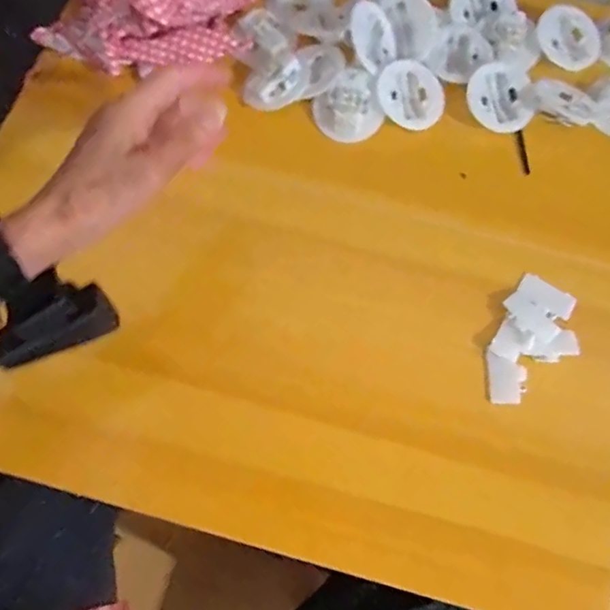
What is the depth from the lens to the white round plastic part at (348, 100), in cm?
45.8
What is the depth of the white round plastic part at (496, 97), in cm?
46.7
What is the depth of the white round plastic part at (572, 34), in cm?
48.3
